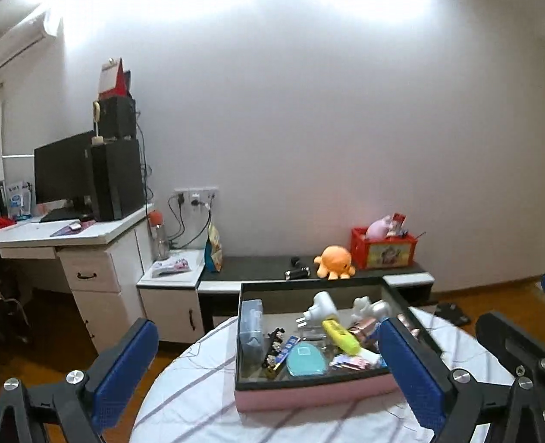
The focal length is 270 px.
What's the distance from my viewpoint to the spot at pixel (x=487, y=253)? It's about 156.4 centimetres away.
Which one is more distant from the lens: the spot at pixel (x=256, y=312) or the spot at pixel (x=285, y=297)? Probably the spot at pixel (x=285, y=297).
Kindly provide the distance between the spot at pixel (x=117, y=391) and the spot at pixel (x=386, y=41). ~173.5 centimetres
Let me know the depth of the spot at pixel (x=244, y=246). I'd estimate 148.7 centimetres.
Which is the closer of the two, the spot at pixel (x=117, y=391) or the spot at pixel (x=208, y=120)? The spot at pixel (x=117, y=391), I think.
